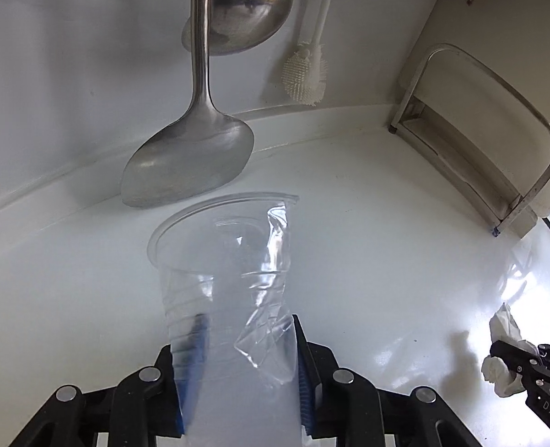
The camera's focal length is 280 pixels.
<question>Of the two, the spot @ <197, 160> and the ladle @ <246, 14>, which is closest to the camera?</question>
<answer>the ladle</answer>
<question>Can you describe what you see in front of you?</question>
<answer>A crumpled clear plastic cup is between black gripper fingers over a white surface, with utensils hanging at the back, a rack on the right, and another black gripper with something white and crumpled at the right edge.</answer>
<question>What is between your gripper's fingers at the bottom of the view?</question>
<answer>A crumpled clear plastic cup</answer>
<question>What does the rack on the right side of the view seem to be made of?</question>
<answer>It seems to be made of metal.</answer>
